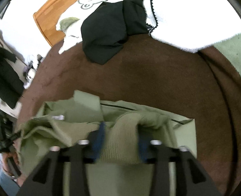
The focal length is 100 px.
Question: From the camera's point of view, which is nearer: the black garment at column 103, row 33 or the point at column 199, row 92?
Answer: point at column 199, row 92

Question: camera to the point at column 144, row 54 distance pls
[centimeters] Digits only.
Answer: 24.6

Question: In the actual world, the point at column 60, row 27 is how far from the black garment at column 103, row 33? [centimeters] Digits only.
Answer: 59.3

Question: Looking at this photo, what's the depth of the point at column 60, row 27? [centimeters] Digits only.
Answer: 49.9

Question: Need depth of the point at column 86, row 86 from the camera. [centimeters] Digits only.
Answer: 25.9

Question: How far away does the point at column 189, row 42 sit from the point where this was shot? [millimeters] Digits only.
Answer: 178

